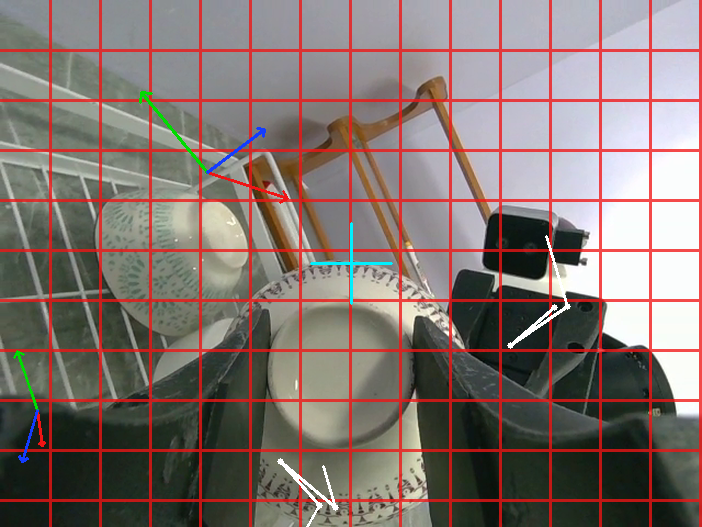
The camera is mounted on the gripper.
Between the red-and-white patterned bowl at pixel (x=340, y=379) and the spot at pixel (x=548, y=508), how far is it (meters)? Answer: 0.09 meters
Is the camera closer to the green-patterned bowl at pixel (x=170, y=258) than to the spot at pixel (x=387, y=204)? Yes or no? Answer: Yes
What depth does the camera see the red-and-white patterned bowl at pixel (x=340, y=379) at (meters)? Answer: 0.14 meters
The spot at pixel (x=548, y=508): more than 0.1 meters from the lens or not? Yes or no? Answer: No
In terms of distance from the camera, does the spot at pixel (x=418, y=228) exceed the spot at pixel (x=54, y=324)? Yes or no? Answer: Yes
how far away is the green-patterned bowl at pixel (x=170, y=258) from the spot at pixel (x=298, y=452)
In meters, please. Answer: 0.18 meters
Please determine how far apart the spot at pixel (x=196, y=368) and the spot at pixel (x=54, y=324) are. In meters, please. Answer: 0.25 meters
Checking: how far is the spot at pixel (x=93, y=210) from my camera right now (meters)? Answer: 0.34 meters
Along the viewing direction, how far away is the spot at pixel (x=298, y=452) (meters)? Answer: 0.14 meters
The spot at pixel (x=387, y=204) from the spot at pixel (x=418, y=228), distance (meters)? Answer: 0.11 meters
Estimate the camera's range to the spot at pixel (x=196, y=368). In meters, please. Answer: 0.09 meters
